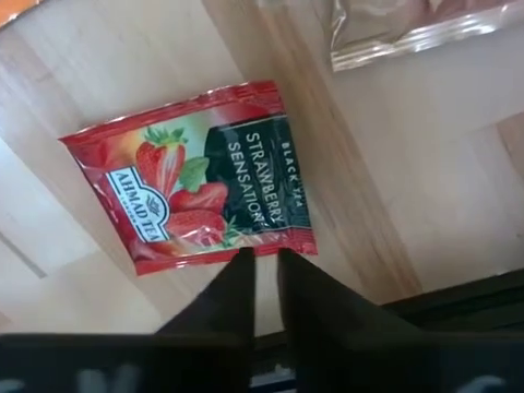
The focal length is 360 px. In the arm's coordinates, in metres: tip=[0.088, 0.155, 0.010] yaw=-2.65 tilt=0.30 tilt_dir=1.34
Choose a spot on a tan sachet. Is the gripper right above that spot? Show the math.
Tan sachet: at (427, 34)
Spot straight below the gripper: (272, 217)
Offset right in the image ≈ 0.036 m
Offset up in the image ≈ 0.061 m
Image right, in the arm's axes = (cos(yaw), sin(yaw)) = (cos(-2.65), sin(-2.65)) = (-0.882, -0.472)
Image up, in the arm's axes = (-sin(yaw), cos(yaw)) = (0.472, -0.882)
Move = offset right × image right + offset up × image up = 0.036 × (-0.882, -0.472) + 0.061 × (0.472, -0.882) = (-0.003, -0.071) m
Goal = tip + move = (0.088, 0.155) + (-0.003, -0.071) = (0.085, 0.084) m
Distance to move = √((-0.003)² + (-0.071)²) = 0.071 m
Lined up (within 0.02 m)? 0.071 ≥ 0.02, so no
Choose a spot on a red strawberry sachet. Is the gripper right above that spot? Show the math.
Red strawberry sachet: at (192, 180)
Spot straight below the gripper: (272, 217)
Offset right in the image ≈ -0.028 m
Offset up in the image ≈ 0.013 m
Image right, in the arm's axes = (cos(yaw), sin(yaw)) = (cos(-2.65), sin(-2.65)) = (-0.882, -0.472)
Image up, in the arm's axes = (-sin(yaw), cos(yaw)) = (0.472, -0.882)
Move = offset right × image right + offset up × image up = -0.028 × (-0.882, -0.472) + 0.013 × (0.472, -0.882) = (0.031, 0.002) m
Goal = tip + move = (0.088, 0.155) + (0.031, 0.002) = (0.119, 0.157) m
Distance to move = √(0.031² + 0.002²) = 0.031 m
Lined up (within 0.02 m)? 0.031 ≥ 0.02, so no
